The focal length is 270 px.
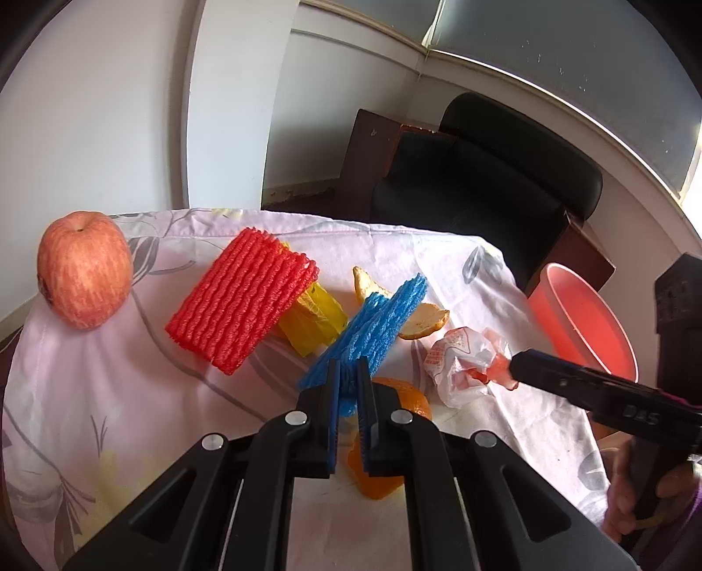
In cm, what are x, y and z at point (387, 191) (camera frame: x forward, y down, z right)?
(79.2, -33.2, 12.1)

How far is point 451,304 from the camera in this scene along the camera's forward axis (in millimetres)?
242

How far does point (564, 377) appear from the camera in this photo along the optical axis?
0.110 metres

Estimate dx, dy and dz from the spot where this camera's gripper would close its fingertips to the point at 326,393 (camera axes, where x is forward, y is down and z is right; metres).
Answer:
(-0.038, -0.001, -0.008)

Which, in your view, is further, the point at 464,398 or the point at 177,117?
the point at 177,117

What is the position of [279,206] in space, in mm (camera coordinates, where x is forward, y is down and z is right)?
(1177, -427, -323)

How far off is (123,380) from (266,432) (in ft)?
0.409

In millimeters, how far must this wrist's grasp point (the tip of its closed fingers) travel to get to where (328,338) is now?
34

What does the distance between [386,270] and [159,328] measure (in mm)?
195

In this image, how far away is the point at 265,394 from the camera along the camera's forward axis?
145 mm

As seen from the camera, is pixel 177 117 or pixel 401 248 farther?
pixel 177 117

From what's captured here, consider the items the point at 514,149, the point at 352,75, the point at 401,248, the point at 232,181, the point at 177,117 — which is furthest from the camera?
the point at 352,75

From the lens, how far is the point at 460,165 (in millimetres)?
987

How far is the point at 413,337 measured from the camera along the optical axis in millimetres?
187

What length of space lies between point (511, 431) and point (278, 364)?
0.179 meters

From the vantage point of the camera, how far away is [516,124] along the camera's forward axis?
0.828m

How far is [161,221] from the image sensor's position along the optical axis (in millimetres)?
198

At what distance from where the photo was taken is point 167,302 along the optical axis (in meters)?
0.164

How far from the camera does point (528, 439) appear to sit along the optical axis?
15.7 centimetres

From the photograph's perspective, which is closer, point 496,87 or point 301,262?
point 301,262

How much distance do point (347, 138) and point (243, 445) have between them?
145.8 cm

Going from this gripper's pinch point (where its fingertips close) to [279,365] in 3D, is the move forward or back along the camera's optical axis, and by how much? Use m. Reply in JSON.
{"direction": "forward", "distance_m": 0.029}

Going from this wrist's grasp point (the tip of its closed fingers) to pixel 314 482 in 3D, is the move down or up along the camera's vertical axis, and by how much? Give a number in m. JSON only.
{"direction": "down", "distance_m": 0.062}

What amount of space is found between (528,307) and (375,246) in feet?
0.616

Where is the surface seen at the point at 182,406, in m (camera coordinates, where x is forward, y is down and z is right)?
(0.122, 0.061, -0.093)

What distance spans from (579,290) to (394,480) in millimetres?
430

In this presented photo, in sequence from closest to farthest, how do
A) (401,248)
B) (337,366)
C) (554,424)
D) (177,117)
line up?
(337,366) → (554,424) → (401,248) → (177,117)
